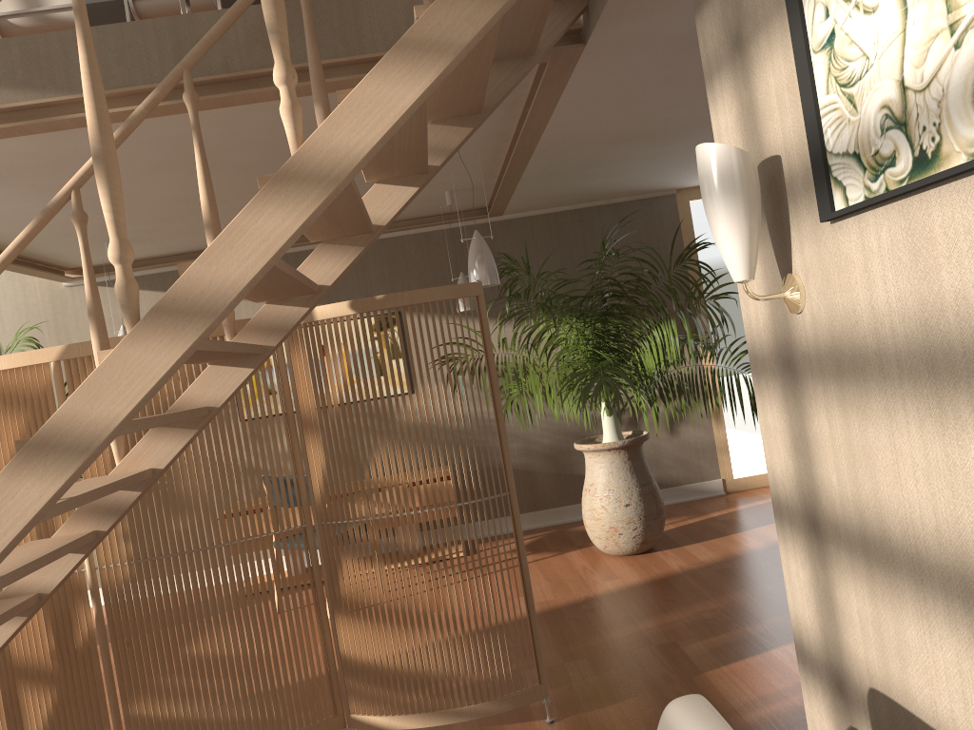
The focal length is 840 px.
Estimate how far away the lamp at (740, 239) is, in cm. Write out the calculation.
Endpoints: (722, 143), (789, 311)
Actual size: about 35.3 cm
Size in the image = sqrt((789 - 722)^2 + (311 - 143)^2) = 181 px
Distance from the camera = focal length * actual size / size in the image = 840 * 35.3 / 181 = 163.8 cm
